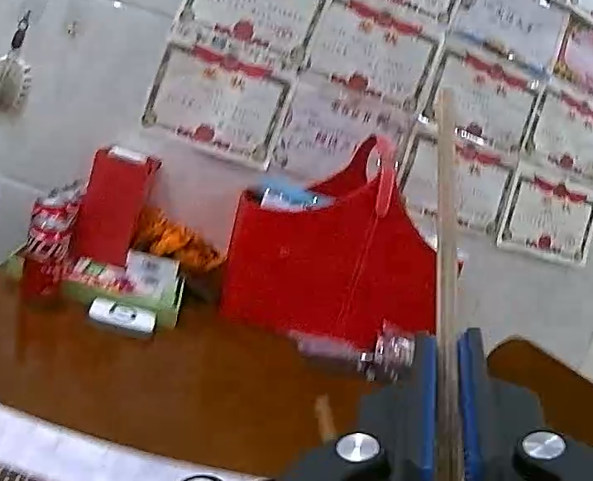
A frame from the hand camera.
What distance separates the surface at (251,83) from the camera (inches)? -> Estimated at 38 inches.
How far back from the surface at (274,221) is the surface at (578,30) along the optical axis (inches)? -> It's 7 inches farther away.
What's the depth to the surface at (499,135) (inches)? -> Its depth is about 42 inches.
